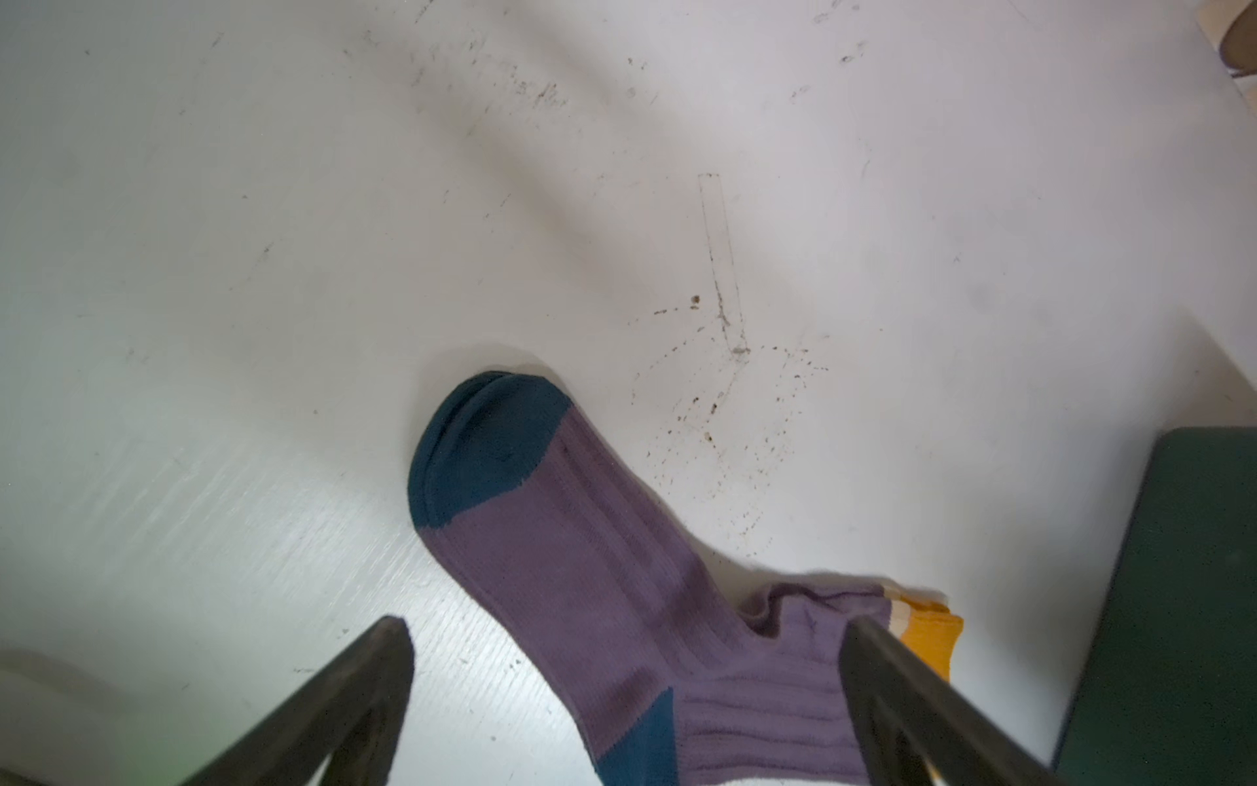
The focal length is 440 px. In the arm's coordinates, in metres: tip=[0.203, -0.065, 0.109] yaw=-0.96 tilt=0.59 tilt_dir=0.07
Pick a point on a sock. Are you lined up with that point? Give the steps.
Sock: at (584, 557)
Spot straight below the gripper: (551, 532)
Gap right in the picture ~ 0.014 m
Gap up in the picture ~ -0.013 m
Picture right, in the arm's axes = (cos(yaw), sin(yaw)) = (cos(-0.96), sin(-0.96)) = (0.574, -0.819)
Picture up, in the arm's axes = (-sin(yaw), cos(yaw)) = (0.819, 0.574)
Move = gap right * picture right + gap up * picture up = 0.014 * (0.574, -0.819) + (-0.013) * (0.819, 0.574) = (-0.003, -0.019) m
New position = tip + move = (0.203, -0.065) + (-0.003, -0.019) = (0.200, -0.084) m
Distance to move = sqrt((-0.003)**2 + (-0.019)**2) = 0.019 m
Lined up (within 0.02 m)? 0.019 < 0.02, so yes
